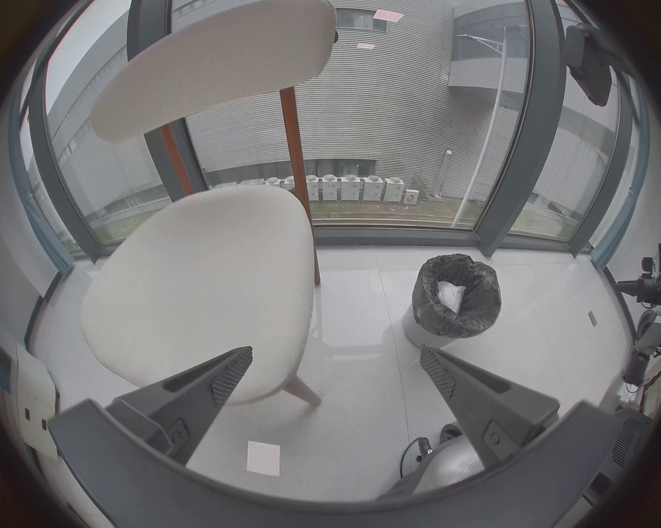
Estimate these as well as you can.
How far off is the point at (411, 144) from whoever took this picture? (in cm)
59.0 centimeters
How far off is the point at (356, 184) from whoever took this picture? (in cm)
73.8 centimeters
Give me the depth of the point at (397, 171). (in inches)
27.0 inches
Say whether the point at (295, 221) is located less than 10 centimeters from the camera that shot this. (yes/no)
No
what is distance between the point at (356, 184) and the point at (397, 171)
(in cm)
19.0 centimeters
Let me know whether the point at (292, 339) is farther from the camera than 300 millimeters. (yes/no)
No
